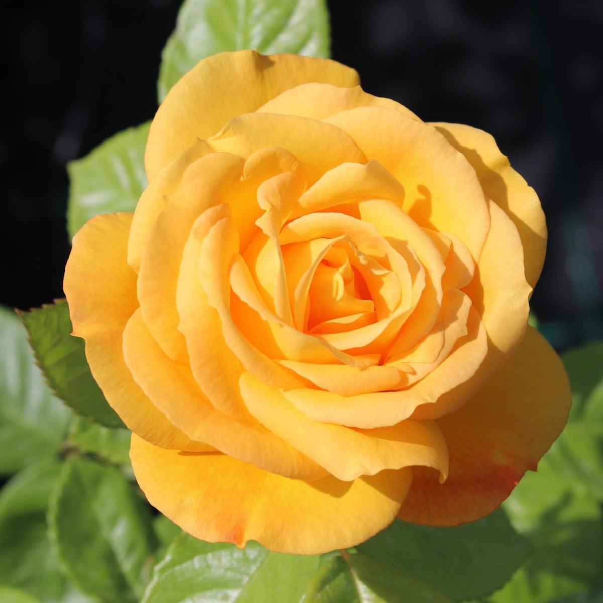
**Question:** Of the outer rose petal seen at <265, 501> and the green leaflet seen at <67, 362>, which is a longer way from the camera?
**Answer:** The green leaflet.

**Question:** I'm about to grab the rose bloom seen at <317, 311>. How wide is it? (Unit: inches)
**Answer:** 3.7 inches.

